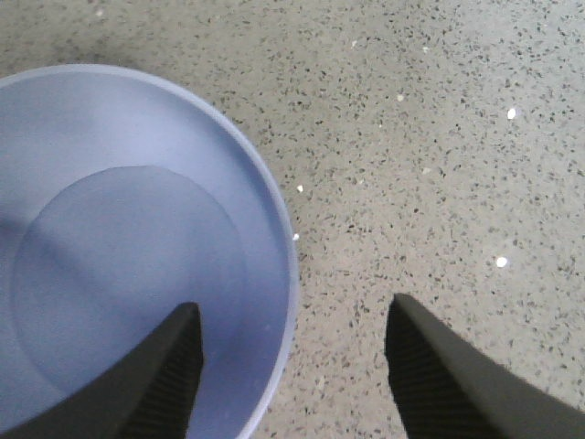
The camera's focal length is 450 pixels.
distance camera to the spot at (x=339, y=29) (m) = 0.24
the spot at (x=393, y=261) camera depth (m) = 0.22
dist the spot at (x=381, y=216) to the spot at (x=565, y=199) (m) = 0.09
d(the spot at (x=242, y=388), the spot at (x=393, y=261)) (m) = 0.10
